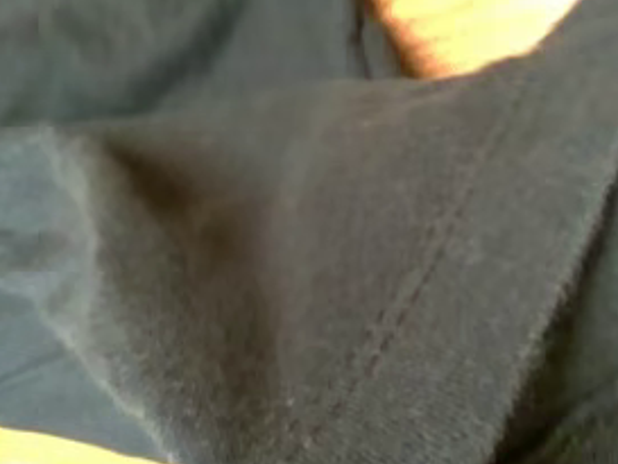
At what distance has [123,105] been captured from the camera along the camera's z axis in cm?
30.7

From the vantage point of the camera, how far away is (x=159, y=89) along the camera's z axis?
298 millimetres

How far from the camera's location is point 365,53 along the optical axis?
24.3 cm

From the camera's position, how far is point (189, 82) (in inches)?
11.47

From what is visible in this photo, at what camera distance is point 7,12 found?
37.7 cm

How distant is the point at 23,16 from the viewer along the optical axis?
1.190ft

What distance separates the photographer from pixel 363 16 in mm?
245

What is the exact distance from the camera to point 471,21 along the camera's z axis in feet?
0.73

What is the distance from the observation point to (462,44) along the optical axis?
225 mm
